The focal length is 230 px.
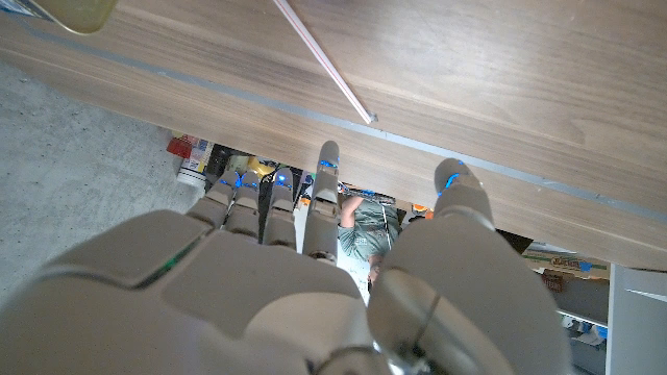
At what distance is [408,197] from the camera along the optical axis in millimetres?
455

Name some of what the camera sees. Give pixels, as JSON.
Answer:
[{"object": "straw", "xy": [320, 59]}]
